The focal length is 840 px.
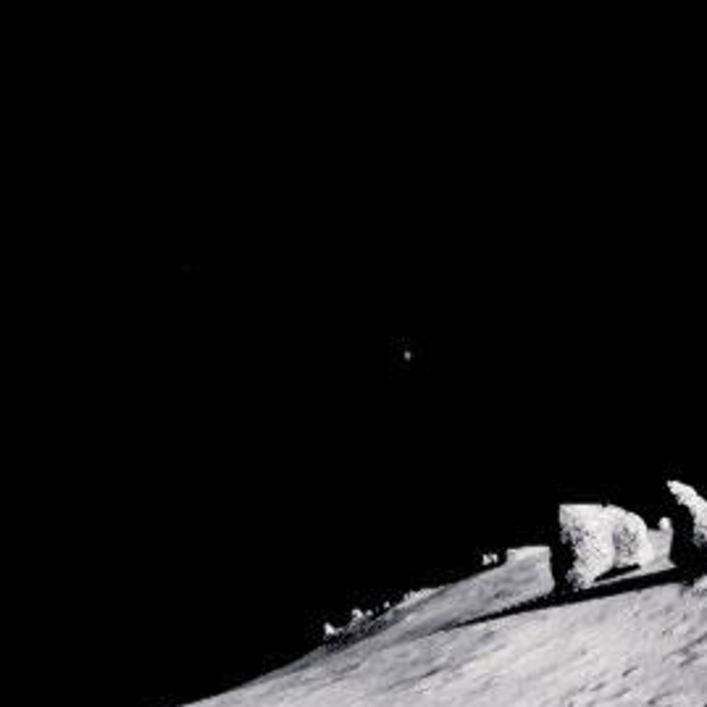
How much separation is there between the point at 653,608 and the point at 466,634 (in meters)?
13.2

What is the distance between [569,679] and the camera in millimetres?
33272

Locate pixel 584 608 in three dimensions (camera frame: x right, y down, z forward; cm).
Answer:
(1382, 1560, 4717)

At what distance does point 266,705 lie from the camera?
1664 inches

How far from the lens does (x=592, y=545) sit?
5747cm

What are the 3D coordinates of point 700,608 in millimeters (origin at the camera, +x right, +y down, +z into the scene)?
(17337, 12964, 38274)

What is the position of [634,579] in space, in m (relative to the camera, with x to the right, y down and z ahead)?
(18.52, 15.22, 51.59)

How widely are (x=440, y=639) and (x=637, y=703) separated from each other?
24391 mm

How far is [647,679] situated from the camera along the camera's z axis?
30275 millimetres

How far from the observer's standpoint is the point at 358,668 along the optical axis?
1886 inches

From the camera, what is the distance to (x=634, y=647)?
116 ft

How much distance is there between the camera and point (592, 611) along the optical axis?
4559 cm

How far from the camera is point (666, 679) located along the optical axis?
97.0 ft

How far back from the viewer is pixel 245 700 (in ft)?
152
